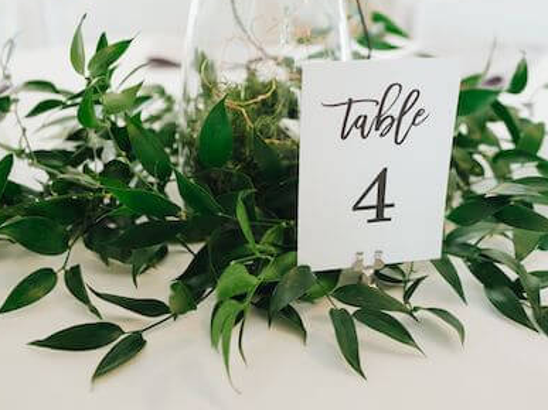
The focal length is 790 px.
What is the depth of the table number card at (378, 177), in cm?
53.7
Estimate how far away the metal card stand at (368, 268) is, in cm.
56.0
